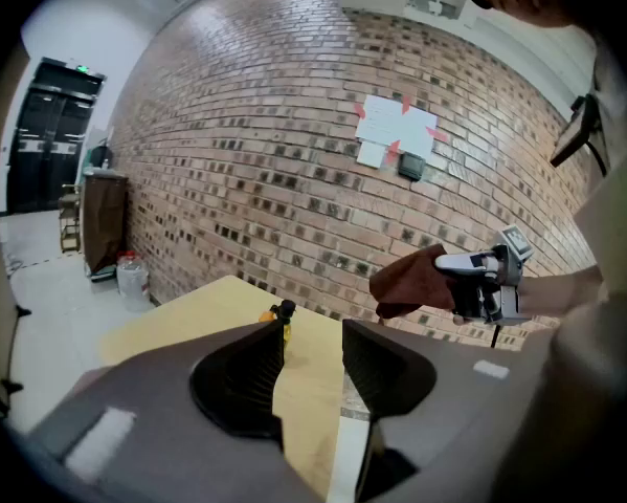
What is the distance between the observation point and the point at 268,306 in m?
0.606

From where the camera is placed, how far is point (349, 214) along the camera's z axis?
22.36 inches

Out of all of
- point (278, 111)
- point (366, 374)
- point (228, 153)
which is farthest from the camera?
point (228, 153)

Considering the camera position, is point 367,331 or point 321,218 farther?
point 321,218

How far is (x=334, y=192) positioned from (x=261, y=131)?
0.445 m

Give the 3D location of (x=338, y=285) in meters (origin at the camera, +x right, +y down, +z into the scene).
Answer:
(0.102, 0.139, 0.628)

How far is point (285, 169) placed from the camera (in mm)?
589

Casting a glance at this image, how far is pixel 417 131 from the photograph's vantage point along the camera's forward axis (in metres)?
0.444

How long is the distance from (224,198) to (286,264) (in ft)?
1.455

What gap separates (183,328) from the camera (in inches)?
13.81

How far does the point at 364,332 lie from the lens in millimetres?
78

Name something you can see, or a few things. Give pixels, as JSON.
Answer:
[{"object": "cloth", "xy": [419, 285]}]

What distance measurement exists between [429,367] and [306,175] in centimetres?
63.6

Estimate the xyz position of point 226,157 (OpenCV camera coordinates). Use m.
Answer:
(-0.425, -0.458, 0.638)

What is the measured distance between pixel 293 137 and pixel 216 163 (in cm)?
42.8

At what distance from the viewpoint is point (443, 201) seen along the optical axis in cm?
47.6

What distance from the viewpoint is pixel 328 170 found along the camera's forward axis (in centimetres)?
55.3

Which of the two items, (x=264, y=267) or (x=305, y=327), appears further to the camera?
(x=264, y=267)
